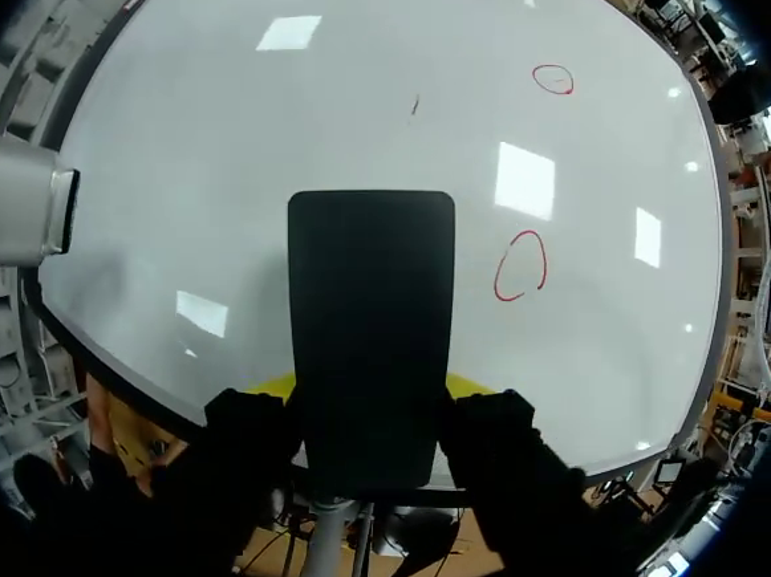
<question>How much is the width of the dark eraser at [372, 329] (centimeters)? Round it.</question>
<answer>5 centimeters</answer>
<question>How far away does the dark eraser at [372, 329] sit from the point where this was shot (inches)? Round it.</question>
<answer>3 inches</answer>
